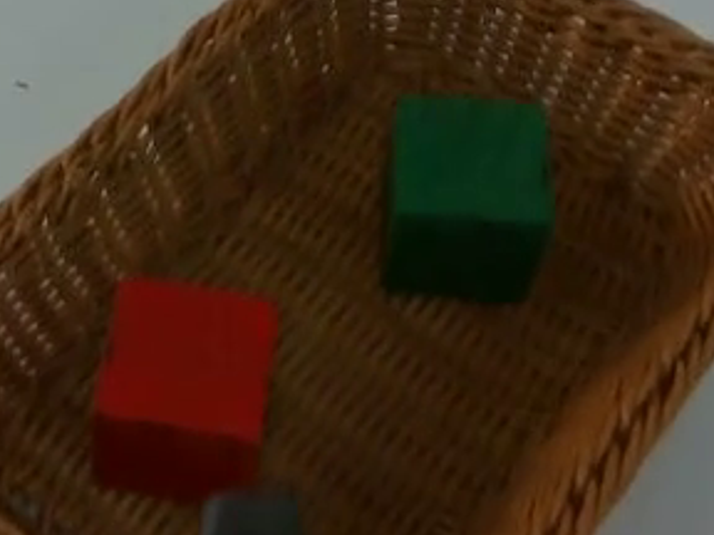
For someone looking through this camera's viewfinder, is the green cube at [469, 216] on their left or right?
right
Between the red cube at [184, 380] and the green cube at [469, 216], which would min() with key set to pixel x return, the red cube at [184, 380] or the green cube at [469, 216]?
the red cube
